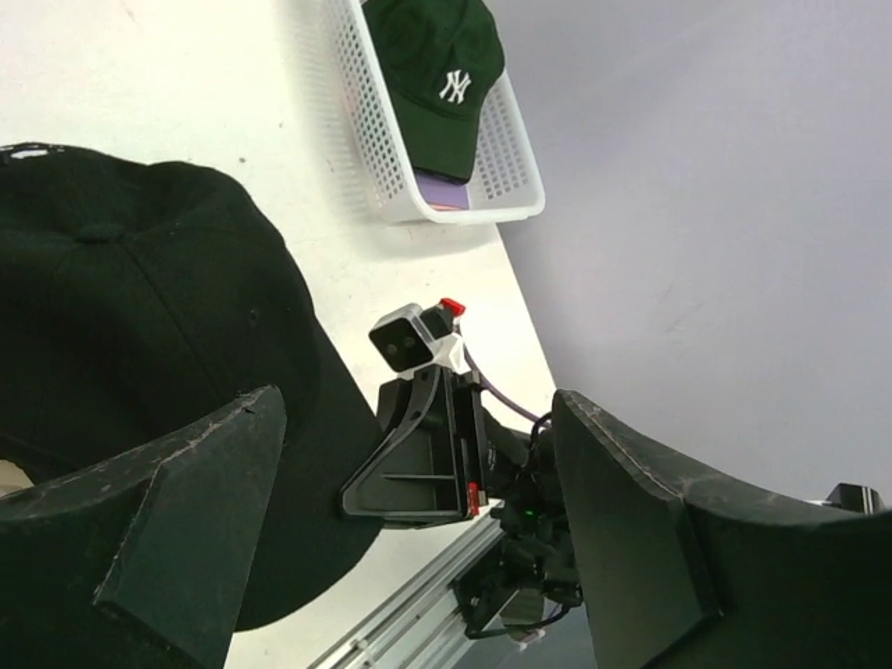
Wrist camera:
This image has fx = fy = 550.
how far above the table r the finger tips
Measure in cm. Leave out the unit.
38.2
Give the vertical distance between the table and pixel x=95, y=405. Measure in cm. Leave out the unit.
21.8
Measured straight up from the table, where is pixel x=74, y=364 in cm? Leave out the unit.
22.3
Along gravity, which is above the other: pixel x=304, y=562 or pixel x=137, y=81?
pixel x=304, y=562
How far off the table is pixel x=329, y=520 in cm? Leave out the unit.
23.7
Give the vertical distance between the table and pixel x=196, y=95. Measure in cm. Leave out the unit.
0.0
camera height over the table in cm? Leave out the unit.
49.3
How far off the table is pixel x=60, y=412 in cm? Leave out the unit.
21.2
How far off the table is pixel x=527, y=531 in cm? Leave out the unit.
20.5
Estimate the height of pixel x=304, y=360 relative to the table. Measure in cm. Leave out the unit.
24.0
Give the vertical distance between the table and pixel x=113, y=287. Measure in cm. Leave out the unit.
24.5
